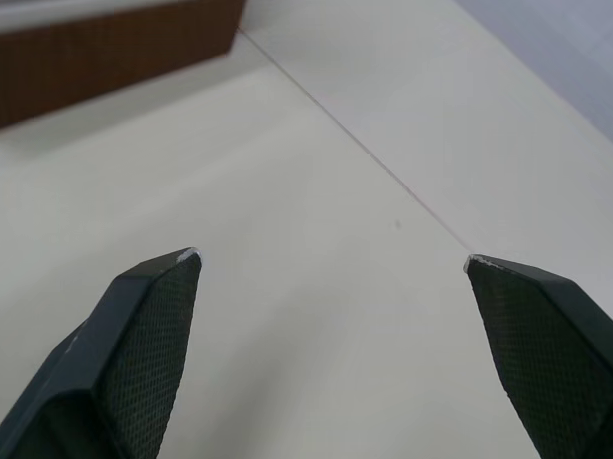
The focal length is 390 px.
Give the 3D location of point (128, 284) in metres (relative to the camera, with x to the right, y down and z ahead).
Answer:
(-0.032, 0.010, 0.070)

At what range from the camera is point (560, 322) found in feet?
0.216

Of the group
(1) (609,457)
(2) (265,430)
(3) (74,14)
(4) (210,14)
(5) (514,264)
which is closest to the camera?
(1) (609,457)

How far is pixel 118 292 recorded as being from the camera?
68mm

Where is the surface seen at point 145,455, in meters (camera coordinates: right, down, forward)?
(-0.028, 0.039, 0.066)

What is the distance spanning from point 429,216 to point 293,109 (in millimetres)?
118

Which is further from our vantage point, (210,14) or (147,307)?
(210,14)

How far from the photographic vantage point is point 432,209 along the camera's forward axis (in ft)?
0.889

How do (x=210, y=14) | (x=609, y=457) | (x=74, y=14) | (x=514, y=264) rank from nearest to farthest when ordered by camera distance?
(x=609, y=457) < (x=514, y=264) < (x=74, y=14) < (x=210, y=14)

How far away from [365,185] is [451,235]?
68 millimetres

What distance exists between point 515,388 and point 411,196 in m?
0.200

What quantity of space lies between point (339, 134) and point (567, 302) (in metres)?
0.220

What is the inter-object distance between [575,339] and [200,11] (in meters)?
0.245

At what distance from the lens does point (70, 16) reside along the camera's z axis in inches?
6.66

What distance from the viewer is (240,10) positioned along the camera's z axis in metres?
0.257

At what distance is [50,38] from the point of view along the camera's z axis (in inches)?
6.62

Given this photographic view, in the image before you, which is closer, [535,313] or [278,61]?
[535,313]

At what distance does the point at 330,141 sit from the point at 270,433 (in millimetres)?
188

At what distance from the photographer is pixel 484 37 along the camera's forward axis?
488mm

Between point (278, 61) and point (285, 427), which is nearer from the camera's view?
point (285, 427)

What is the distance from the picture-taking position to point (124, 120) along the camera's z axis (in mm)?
206

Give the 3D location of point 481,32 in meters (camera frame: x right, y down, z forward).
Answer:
(0.223, -0.251, 0.495)

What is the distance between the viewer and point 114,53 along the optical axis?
20.1 cm
